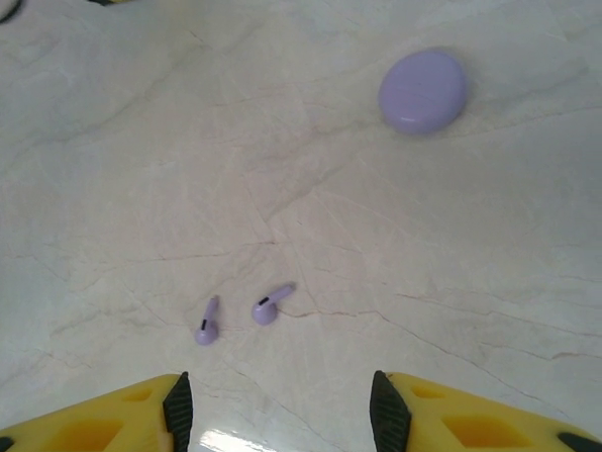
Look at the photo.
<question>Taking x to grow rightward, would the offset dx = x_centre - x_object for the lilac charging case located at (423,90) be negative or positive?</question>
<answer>negative</answer>
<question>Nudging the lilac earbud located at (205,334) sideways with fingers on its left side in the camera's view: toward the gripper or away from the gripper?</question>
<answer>toward the gripper</answer>
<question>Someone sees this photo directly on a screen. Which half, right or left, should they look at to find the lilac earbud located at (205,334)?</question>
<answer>left</answer>
